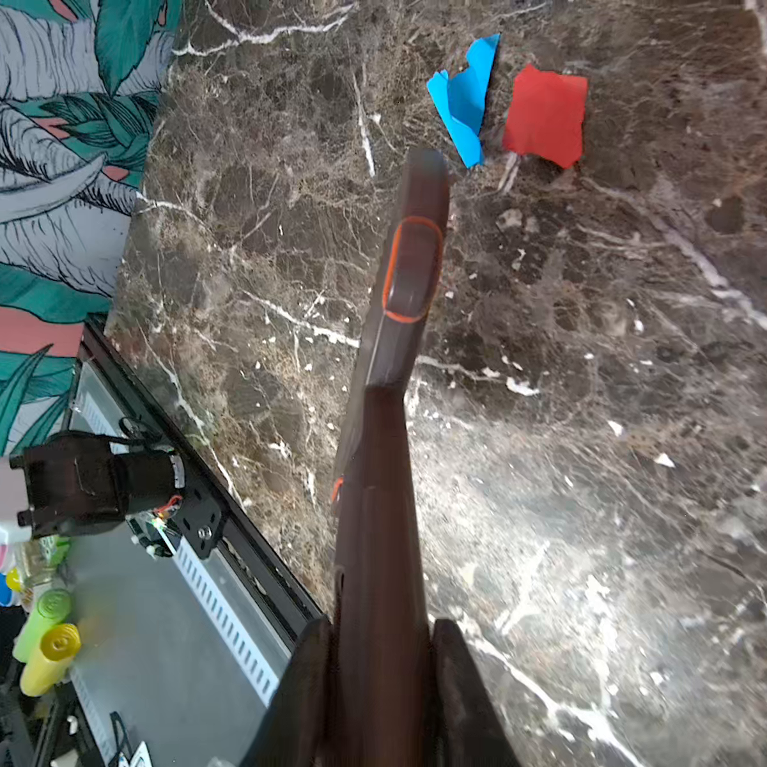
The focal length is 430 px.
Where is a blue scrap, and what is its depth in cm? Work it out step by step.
Pixel: (460, 91)
Endpoints: (430, 93), (484, 101)
Size in the image = √((484 - 430)² + (101 - 93)²) = 55 px
Real size ≈ 3.7 cm
Distance = focal length × real size / size in the image = 430 × 3.7 / 55 = 28.9 cm
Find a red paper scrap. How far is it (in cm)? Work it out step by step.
Pixel: (545, 118)
Endpoints: (509, 108), (582, 123)
Size in the image = √((582 - 509)² + (123 - 108)²) = 75 px
Real size ≈ 4.8 cm
Distance = focal length × real size / size in the image = 430 × 4.8 / 75 = 27.5 cm
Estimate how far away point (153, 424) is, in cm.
52.8
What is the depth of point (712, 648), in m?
0.22
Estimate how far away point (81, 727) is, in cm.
67.3
